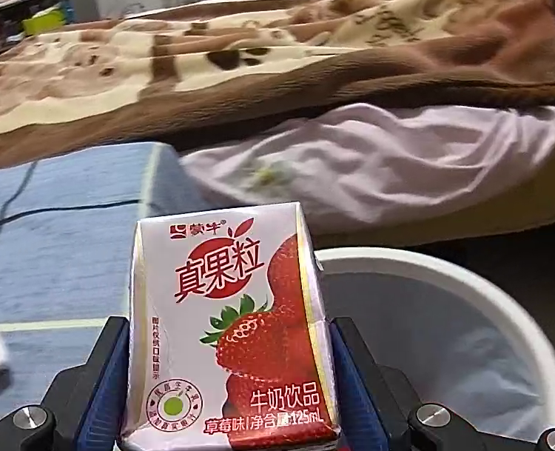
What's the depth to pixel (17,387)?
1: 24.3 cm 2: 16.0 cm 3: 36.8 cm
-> 1: 24.3 cm
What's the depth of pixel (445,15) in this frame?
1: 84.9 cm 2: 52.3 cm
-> 1: 84.9 cm
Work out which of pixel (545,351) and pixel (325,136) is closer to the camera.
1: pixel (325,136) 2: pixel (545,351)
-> 2: pixel (545,351)
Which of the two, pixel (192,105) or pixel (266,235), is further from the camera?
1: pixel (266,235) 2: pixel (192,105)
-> 2: pixel (192,105)
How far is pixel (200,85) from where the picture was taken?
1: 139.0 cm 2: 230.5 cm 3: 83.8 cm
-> 3: 83.8 cm
